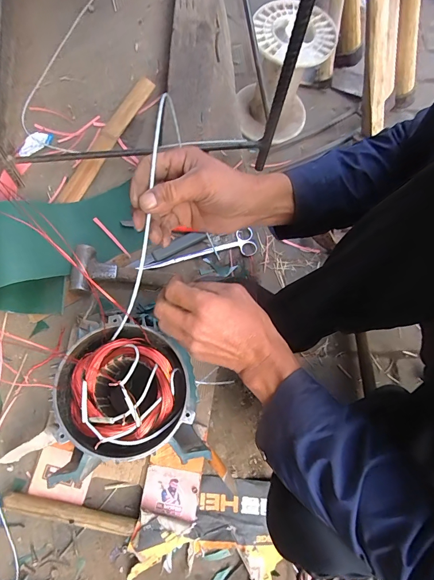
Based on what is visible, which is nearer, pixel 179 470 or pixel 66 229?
pixel 179 470

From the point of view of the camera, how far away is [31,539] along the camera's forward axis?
1.566 ft

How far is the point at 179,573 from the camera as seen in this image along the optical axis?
0.495 m

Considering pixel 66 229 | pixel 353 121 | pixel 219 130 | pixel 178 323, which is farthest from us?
pixel 353 121

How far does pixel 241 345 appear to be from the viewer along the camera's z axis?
34.1cm

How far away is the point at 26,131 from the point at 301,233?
2.161 ft

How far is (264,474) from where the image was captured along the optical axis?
577 mm

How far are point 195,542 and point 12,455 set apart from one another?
1.101 ft

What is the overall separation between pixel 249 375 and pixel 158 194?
205 mm

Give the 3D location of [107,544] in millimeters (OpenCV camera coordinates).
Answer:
(-179, 416, 492)

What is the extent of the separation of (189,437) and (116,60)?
876 millimetres

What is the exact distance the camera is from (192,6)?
82.3 centimetres

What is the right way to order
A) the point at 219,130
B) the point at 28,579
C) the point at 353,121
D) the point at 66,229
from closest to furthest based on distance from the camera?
1. the point at 28,579
2. the point at 66,229
3. the point at 219,130
4. the point at 353,121

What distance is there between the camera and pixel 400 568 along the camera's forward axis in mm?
249

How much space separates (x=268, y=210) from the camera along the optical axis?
38.1 cm

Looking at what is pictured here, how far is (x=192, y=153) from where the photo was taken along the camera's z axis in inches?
13.75

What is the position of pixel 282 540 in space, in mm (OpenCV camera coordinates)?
(71, 275, 346)

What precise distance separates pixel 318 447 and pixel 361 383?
59.8cm

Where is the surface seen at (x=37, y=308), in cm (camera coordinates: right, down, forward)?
(-34.9, 3.7, 61.2)

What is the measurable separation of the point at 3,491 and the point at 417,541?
1.911 ft

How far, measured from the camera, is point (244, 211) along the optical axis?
364mm

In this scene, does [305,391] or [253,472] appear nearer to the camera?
[305,391]

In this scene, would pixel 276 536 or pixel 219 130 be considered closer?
pixel 276 536
